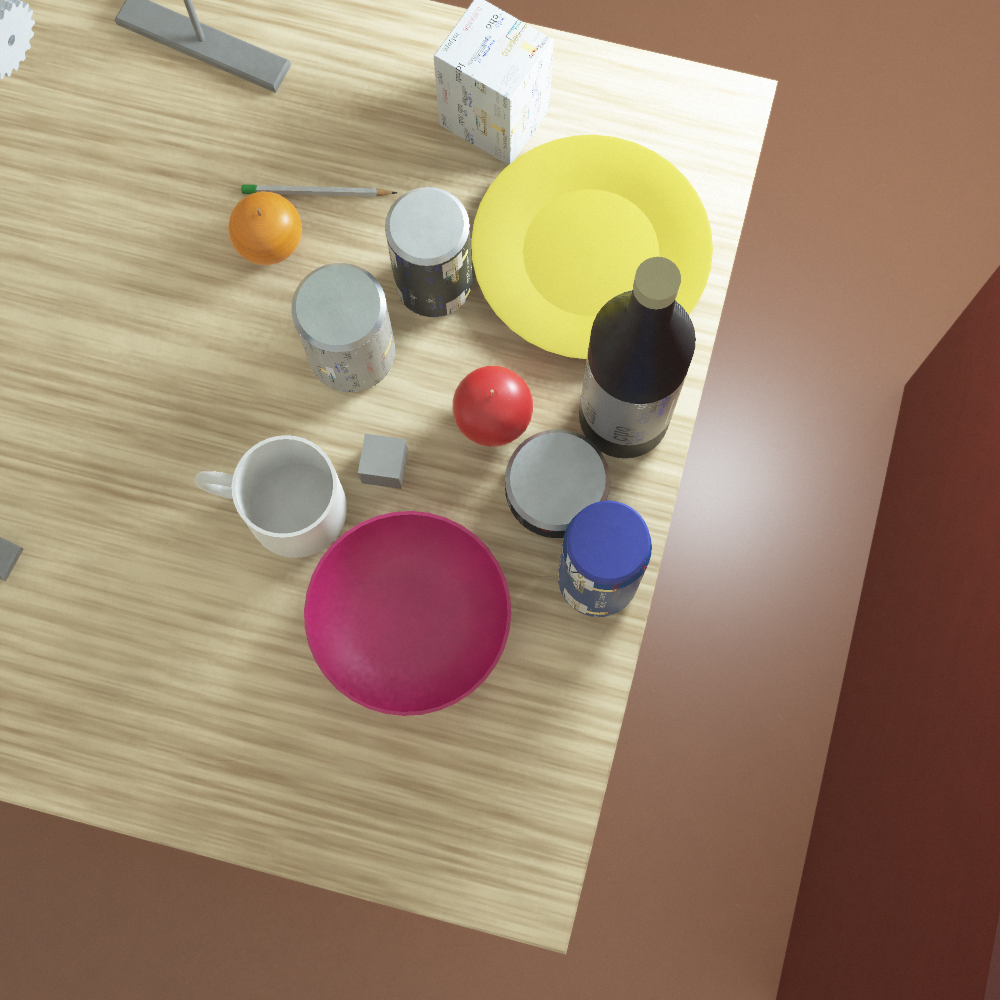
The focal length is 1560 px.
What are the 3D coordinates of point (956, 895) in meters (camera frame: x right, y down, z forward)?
(0.354, 0.306, 1.207)

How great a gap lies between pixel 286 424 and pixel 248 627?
173 mm

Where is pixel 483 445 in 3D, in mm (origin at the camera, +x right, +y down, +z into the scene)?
(-14, -45, 1277)

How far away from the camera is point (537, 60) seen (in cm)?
125.2

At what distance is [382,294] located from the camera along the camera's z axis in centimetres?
121.6

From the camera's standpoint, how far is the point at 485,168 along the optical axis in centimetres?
135.8

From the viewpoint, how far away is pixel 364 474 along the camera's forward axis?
126.0 centimetres

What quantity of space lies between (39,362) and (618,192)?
515mm

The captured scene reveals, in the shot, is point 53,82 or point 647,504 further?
point 53,82

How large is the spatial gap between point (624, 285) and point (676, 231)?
0.07m

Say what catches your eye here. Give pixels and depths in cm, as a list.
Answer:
- box [493,80]: 124.8 cm

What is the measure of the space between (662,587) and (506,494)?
28.54 inches

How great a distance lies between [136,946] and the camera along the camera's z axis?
1.85m

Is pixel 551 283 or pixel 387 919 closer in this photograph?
pixel 551 283

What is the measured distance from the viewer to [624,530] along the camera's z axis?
1.13 m

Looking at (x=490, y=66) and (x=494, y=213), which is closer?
(x=490, y=66)

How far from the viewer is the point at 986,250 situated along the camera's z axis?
6.762 feet

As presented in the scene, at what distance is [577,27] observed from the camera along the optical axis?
2143 millimetres
